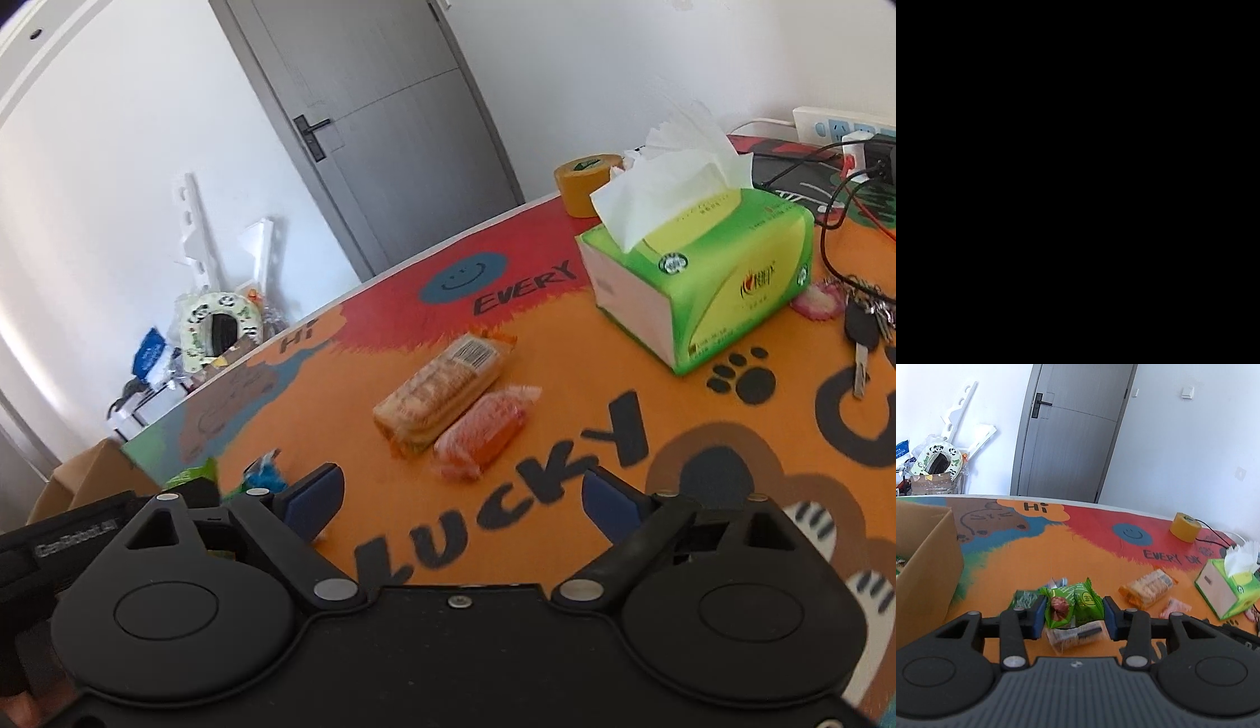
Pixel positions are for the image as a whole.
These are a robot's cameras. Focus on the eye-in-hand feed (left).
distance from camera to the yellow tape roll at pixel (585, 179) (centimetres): 38.8
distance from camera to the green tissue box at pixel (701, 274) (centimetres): 17.4
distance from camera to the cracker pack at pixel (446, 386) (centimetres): 25.1
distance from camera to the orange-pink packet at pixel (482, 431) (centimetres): 21.8
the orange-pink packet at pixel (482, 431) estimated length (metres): 0.068
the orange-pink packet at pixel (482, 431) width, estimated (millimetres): 28
